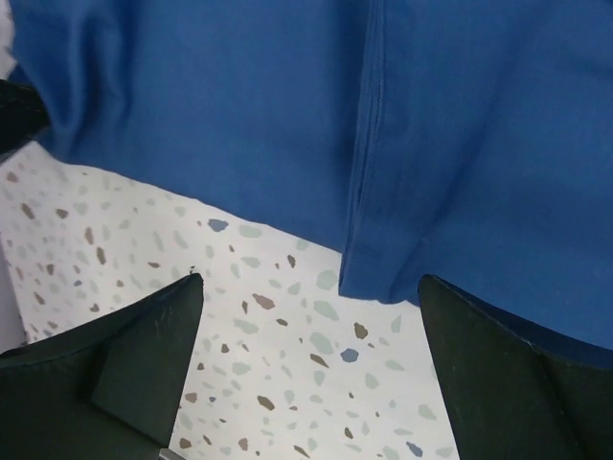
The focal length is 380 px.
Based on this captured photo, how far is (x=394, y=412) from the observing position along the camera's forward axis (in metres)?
0.294

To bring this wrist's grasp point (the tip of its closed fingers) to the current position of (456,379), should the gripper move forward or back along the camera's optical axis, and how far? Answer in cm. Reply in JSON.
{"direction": "back", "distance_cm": 3.9}

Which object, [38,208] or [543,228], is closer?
[543,228]

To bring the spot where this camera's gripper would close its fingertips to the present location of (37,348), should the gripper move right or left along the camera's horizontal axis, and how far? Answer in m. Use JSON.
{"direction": "left", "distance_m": 0.054}

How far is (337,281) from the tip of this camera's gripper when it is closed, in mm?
125

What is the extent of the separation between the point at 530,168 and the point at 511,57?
5.4cm

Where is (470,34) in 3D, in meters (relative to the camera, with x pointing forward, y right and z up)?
(0.179, 0.075, 0.097)

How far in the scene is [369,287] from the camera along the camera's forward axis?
9.69 inches

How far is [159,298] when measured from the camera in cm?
11.0

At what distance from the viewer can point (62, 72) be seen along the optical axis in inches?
10.58

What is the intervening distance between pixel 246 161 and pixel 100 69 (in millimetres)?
132

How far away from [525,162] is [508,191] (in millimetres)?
17

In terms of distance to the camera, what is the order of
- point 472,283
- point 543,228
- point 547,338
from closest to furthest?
1. point 547,338
2. point 543,228
3. point 472,283

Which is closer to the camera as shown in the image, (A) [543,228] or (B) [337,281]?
(A) [543,228]

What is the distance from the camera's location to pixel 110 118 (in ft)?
0.951

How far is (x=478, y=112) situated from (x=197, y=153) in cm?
18.9

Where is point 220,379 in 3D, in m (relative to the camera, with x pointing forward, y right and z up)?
(0.374, -0.093, -0.144)

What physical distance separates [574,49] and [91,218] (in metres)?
0.396

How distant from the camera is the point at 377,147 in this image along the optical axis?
0.210m

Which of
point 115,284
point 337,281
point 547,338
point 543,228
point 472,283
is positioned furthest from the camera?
point 115,284

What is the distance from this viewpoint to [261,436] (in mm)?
380

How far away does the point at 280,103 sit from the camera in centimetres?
23.4

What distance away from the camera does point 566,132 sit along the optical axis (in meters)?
0.177

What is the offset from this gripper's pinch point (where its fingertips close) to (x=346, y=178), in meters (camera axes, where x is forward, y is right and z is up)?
(0.082, 0.021, 0.053)

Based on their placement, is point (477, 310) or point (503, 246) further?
point (503, 246)

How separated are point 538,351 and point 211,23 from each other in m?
0.249

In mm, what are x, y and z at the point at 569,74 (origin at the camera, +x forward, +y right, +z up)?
(168, 115, 73)
